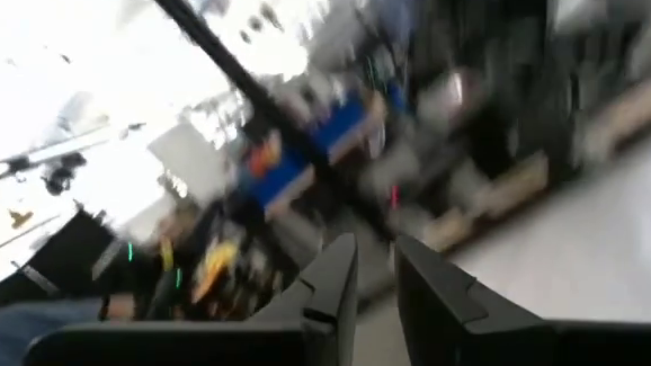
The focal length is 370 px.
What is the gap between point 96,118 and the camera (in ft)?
10.403

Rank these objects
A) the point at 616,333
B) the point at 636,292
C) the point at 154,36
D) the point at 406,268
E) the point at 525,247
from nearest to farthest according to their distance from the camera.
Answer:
the point at 616,333
the point at 406,268
the point at 636,292
the point at 525,247
the point at 154,36

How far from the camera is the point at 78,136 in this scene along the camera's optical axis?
320.3cm

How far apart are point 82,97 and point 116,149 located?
0.485 metres

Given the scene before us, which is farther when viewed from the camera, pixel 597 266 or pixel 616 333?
pixel 597 266

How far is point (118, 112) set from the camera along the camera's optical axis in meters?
3.169

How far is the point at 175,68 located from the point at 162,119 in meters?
0.455

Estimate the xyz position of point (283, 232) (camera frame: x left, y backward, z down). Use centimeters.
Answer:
(33.6, -295.3, 40.0)

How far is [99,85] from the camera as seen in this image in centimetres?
308.7

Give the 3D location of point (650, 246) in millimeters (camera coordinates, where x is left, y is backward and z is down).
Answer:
(-438, -468, 85)

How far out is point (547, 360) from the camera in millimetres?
36

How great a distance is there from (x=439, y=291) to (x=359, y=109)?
2.280 metres

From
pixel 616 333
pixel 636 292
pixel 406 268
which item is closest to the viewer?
pixel 616 333

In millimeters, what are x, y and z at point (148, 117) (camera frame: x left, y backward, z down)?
(1524, -3192, -562)

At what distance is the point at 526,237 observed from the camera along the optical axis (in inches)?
25.94

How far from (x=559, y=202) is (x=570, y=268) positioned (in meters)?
0.170

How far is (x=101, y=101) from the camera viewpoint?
3.137 meters

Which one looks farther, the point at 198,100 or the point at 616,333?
the point at 198,100

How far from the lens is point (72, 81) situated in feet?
10.032

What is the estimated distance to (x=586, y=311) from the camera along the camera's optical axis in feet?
1.531

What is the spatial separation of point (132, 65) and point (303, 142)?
294.5 cm

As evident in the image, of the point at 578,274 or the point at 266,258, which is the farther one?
the point at 266,258

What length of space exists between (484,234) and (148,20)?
10.269ft
